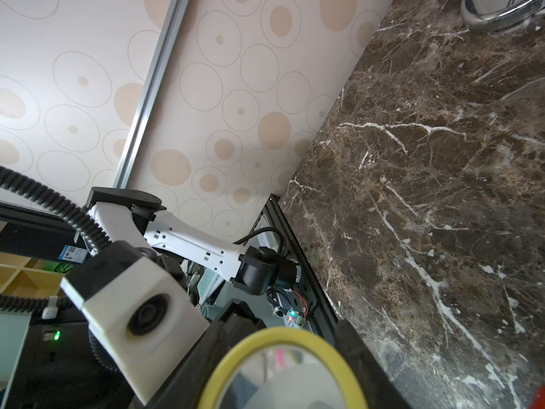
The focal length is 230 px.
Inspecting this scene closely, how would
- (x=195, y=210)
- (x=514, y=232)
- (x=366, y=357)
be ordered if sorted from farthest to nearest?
(x=195, y=210) > (x=514, y=232) > (x=366, y=357)

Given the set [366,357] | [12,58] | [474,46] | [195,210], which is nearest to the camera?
[366,357]

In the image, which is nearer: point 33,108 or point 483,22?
point 483,22

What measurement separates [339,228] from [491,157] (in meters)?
0.260

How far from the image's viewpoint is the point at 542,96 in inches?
10.14

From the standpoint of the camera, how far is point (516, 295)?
231 millimetres

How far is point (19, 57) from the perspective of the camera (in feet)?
1.564

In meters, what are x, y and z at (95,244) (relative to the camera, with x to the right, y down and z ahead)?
(-0.099, 0.021, 0.133)

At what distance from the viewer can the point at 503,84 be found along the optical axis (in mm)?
296

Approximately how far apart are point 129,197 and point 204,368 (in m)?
0.455

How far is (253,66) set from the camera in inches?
23.19

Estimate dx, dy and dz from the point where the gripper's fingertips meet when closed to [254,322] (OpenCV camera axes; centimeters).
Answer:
(-1.7, 2.9, 7.1)

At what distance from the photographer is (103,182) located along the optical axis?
0.629 metres

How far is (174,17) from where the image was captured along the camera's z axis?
48.4cm

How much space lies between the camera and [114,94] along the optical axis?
0.542 metres

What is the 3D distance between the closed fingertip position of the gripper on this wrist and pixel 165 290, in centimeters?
6.3

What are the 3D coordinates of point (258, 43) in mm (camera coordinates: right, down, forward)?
(-33, -374, 569)

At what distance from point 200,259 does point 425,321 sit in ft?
1.240

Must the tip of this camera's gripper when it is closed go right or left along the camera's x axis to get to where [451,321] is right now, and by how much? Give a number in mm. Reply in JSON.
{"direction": "right", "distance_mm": 214}

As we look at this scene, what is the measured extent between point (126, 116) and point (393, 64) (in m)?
0.627

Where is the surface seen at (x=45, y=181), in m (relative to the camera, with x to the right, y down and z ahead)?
(-0.568, -0.054, 0.595)

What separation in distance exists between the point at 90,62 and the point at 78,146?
0.187 metres

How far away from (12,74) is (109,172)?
24.0 centimetres

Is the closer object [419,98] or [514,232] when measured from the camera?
[514,232]

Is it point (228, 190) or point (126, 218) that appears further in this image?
point (228, 190)

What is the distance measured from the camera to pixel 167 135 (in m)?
0.614

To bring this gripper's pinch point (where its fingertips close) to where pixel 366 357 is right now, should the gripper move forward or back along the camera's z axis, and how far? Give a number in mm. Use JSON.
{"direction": "back", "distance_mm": 27}
